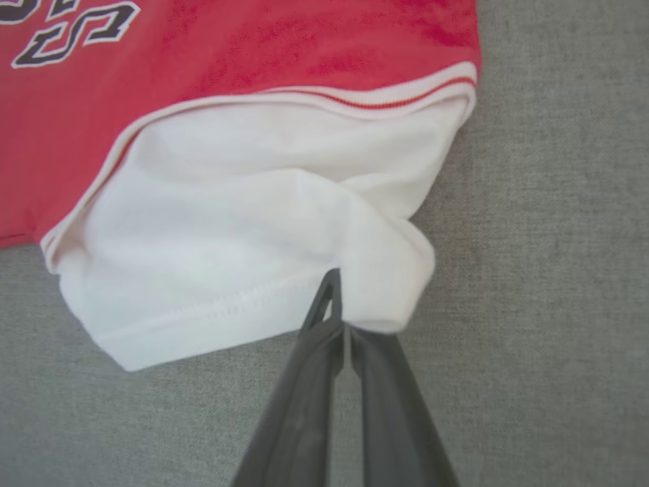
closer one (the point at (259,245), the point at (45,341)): The point at (259,245)
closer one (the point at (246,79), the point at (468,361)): The point at (468,361)
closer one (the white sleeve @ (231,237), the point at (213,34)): The white sleeve @ (231,237)
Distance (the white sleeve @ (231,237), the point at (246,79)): 0.058 metres
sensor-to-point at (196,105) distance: 0.107 metres
